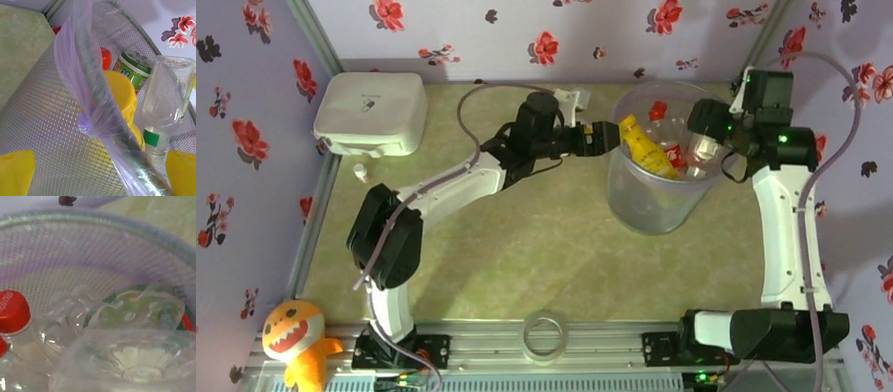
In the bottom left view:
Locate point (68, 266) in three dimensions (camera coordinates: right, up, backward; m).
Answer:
(-0.020, 0.018, -0.206)

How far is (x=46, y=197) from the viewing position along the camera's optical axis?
540mm

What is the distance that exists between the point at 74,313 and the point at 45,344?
31mm

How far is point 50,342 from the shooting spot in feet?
0.672

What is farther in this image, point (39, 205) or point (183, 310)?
point (39, 205)

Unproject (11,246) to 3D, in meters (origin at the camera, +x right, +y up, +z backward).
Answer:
(-0.054, 0.029, -0.192)

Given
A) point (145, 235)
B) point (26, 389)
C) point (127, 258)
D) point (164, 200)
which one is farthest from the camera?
point (164, 200)

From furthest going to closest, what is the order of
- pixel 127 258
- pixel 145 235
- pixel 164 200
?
pixel 164 200
pixel 127 258
pixel 145 235

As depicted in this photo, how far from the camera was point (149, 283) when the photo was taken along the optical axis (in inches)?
6.51

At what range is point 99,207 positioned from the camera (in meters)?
0.551

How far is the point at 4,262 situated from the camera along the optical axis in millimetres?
203

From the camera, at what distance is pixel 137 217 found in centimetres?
51.2

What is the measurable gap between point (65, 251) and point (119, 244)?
42 mm

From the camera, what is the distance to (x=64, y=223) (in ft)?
0.558

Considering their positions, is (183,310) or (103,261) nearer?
(183,310)

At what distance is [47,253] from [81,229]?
0.036 m

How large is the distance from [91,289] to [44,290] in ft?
0.127

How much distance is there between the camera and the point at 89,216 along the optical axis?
16.2 centimetres

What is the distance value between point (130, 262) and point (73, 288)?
0.063m

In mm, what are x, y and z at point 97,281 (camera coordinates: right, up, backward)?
(0, 8, -204)

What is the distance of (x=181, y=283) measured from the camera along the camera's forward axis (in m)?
0.148

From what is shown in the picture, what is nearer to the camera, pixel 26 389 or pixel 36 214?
pixel 36 214

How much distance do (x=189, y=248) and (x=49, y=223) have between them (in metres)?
0.080
